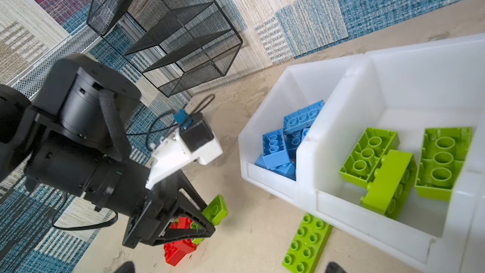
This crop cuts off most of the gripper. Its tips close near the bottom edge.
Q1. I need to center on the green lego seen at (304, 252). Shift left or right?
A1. right

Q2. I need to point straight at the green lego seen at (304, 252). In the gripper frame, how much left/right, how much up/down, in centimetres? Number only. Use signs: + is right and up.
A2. 8.2, -10.9

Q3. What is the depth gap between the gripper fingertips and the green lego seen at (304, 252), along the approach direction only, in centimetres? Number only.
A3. 9.6

